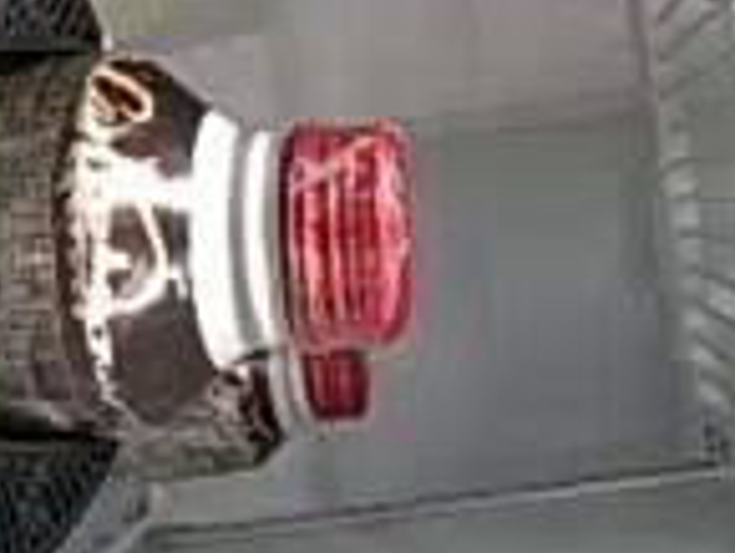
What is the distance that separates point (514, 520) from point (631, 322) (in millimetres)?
118

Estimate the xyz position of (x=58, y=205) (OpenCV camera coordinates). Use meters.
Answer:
(-0.046, -0.011, 0.167)

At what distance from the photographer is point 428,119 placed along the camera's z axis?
54.6cm

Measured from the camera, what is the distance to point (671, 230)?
53.0 centimetres

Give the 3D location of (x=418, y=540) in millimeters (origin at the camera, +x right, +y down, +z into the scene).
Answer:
(23, 116, 489)

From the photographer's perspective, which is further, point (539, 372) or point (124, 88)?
point (539, 372)

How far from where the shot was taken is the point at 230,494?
567 mm

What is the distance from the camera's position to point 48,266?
16.7cm

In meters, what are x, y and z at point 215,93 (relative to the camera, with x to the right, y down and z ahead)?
(-0.075, -0.092, 0.558)

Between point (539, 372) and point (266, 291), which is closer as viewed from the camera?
point (266, 291)

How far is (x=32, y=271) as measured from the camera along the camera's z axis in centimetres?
16.7

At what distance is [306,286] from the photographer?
0.606 feet

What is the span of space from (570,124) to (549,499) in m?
0.18

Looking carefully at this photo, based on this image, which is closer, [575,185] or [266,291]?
[266,291]

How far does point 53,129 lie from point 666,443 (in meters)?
0.43

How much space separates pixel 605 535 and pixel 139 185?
33.1 centimetres

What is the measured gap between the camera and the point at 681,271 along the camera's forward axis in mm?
525

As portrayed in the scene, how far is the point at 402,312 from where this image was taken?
0.19 meters

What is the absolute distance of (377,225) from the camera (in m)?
0.18

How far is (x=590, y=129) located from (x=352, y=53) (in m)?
0.12
